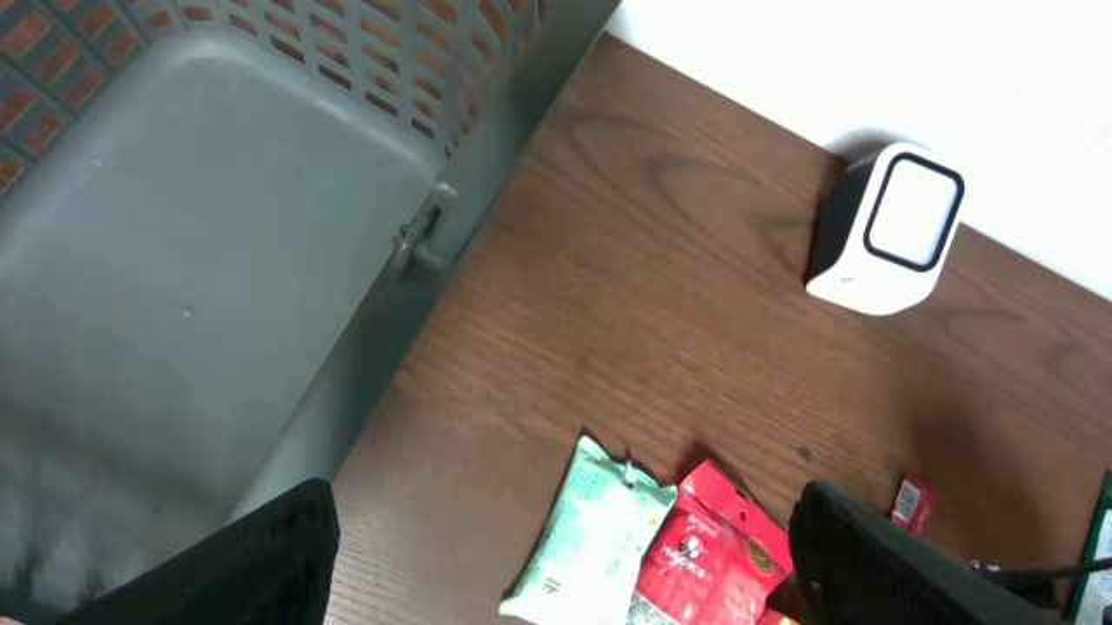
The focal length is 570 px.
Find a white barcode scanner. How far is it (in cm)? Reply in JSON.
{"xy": [893, 205], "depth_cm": 44.4}
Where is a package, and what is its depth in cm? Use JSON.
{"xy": [574, 591], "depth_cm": 38.0}
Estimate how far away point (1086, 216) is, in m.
0.494
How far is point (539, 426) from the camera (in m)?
0.423
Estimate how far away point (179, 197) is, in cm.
36.9
